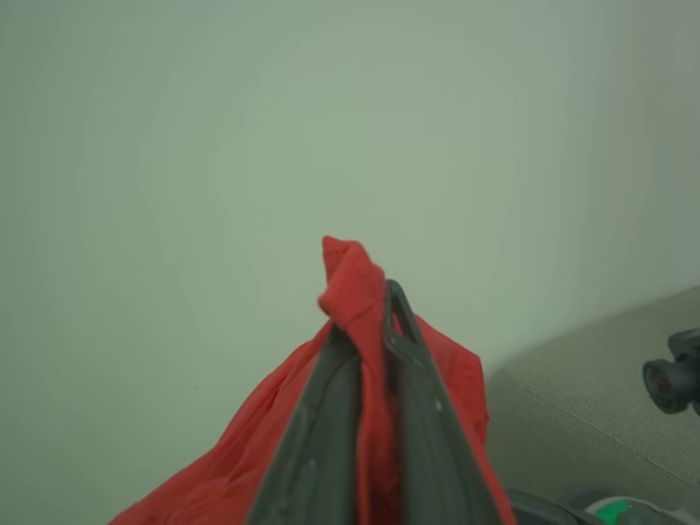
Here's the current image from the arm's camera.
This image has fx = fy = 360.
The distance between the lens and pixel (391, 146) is 0.543m.
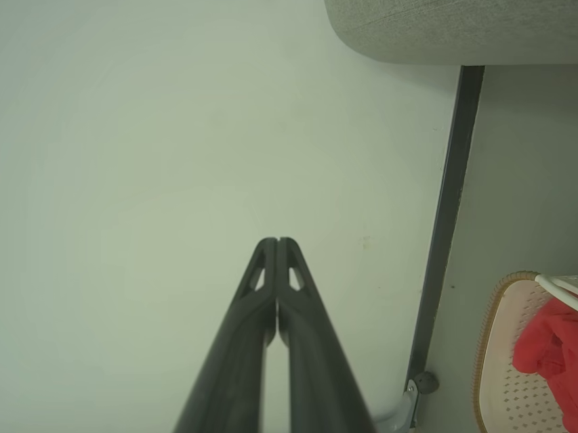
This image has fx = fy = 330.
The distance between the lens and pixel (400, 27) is 0.300m.
